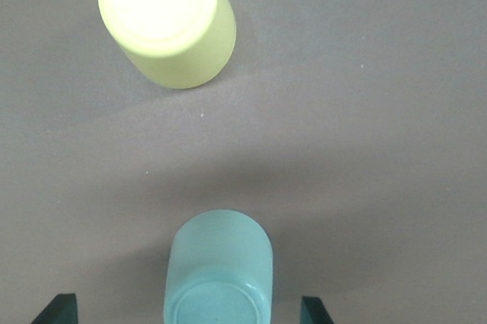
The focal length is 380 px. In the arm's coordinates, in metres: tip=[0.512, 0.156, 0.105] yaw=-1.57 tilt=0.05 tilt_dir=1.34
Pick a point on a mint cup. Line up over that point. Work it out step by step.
Mint cup: at (218, 299)
Spot straight below the gripper: (198, 282)
Gap right in the image ~ 0.010 m
Gap up in the image ~ -0.009 m
Image right, in the arm's axes = (cos(yaw), sin(yaw)) = (cos(-1.57), sin(-1.57)) = (0.001, -1.000)
Image up, in the arm's axes = (-sin(yaw), cos(yaw)) = (1.000, 0.001)
Move = gap right * image right + gap up * image up = 0.010 * (0.001, -1.000) + (-0.009) * (1.000, 0.001) = (-0.009, -0.010) m
Goal = tip + move = (0.512, 0.156) + (-0.009, -0.010) = (0.503, 0.146) m
Distance to move = sqrt((-0.009)**2 + (-0.010)**2) = 0.013 m
Lined up already (within 0.02 m)? 0.013 < 0.02, so yes
